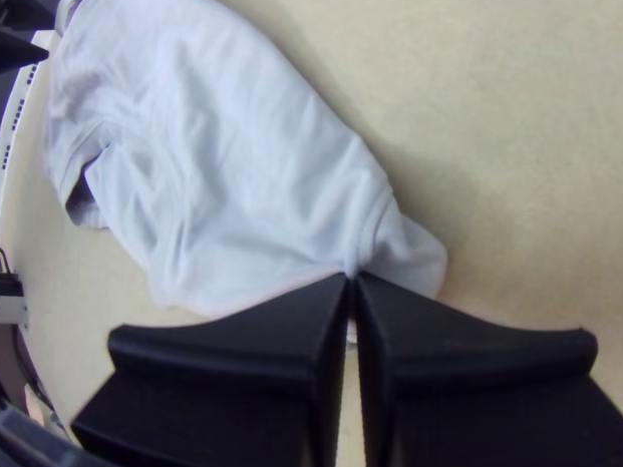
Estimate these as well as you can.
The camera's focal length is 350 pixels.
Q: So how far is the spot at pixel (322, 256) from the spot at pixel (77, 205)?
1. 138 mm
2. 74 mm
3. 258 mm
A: 3
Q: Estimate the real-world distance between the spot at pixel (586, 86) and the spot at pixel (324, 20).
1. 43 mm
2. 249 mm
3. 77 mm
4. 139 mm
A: 4
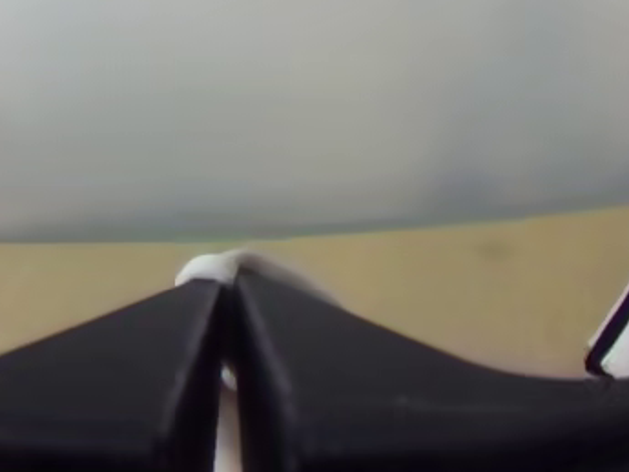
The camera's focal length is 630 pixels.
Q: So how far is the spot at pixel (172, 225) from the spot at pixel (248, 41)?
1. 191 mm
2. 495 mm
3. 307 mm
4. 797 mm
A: 3
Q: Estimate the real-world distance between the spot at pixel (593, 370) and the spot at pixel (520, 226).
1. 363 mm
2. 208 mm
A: 2
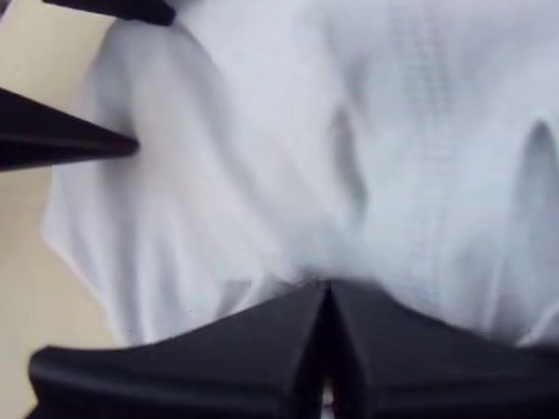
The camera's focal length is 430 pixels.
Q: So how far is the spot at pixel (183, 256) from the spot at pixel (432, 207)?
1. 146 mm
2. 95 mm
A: 2
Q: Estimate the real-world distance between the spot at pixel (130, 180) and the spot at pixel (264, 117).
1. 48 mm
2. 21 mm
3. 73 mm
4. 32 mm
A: 3
